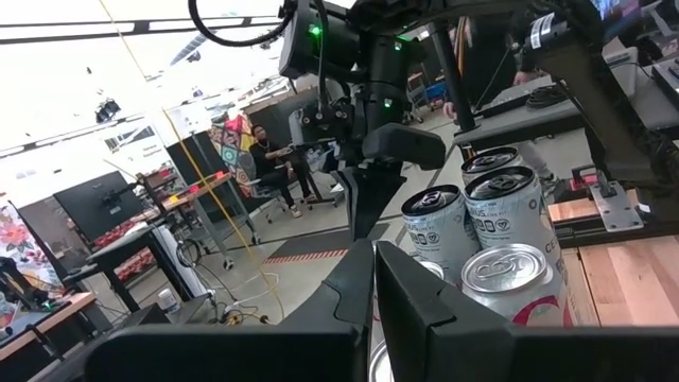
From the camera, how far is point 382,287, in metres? Looks like 0.090 metres.
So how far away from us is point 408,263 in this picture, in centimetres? Approximately 8.6 centimetres.
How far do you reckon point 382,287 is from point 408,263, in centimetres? roughly 1.0 centimetres
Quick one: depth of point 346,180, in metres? 0.355 metres from the camera.
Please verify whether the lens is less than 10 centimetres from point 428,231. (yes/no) No
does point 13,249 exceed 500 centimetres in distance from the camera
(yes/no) No
